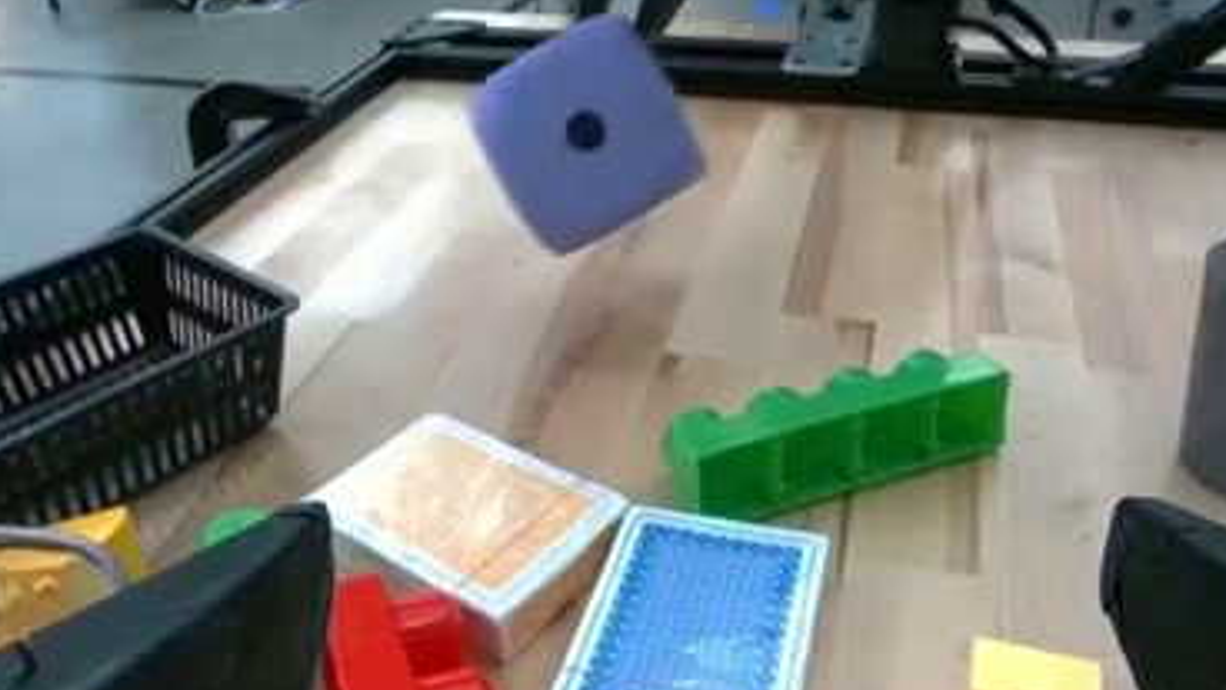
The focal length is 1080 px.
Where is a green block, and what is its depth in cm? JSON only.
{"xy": [881, 428], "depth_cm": 37.8}
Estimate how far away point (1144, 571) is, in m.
0.100
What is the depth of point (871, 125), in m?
0.687
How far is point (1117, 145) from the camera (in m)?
0.647
